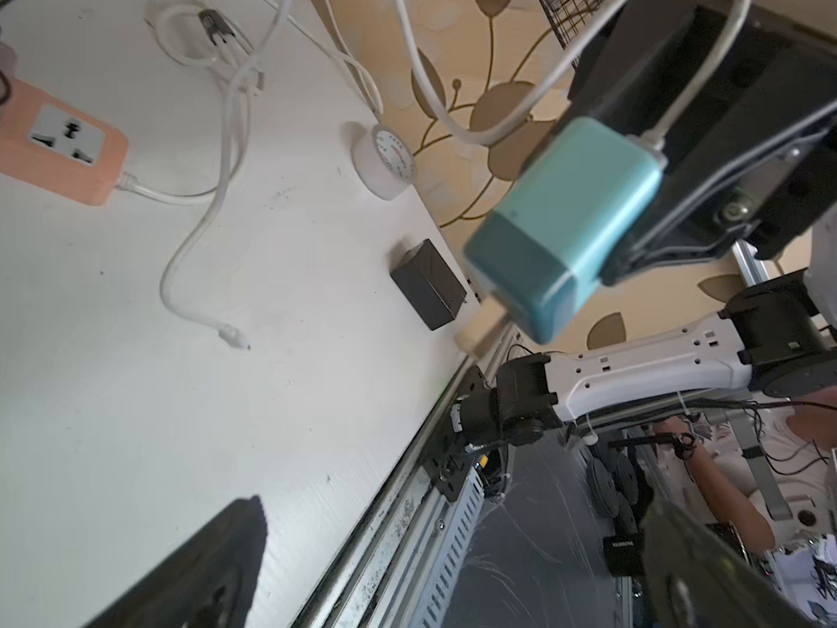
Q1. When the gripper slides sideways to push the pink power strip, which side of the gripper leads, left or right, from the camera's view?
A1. Left

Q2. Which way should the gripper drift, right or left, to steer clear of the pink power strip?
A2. Right

